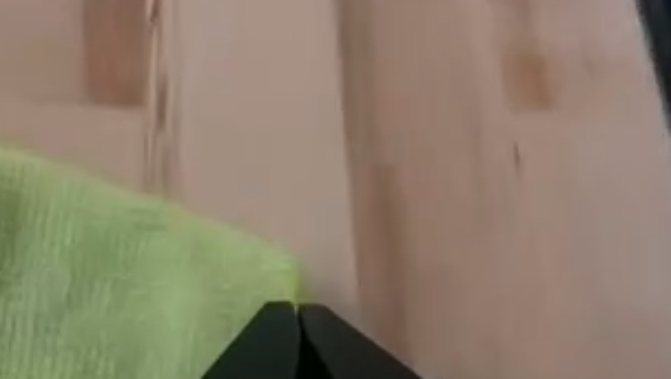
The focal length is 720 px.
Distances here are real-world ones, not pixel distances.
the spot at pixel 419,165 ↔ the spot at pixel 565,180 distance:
3.7 cm
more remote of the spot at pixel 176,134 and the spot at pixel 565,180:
the spot at pixel 565,180
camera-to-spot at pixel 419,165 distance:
15.7 cm
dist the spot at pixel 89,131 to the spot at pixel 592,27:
13.2 cm
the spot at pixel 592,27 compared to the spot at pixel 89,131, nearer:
the spot at pixel 89,131
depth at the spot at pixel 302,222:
14.1 cm
